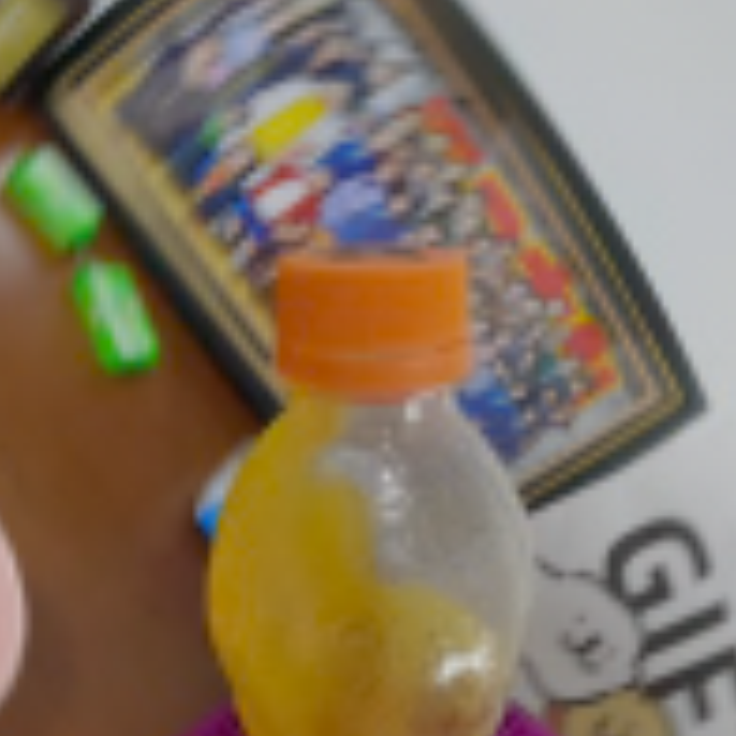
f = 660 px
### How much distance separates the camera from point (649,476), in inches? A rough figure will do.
18in

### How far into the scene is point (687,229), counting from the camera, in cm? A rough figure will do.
57cm

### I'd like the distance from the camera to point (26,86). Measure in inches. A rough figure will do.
20in

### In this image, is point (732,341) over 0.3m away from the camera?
yes

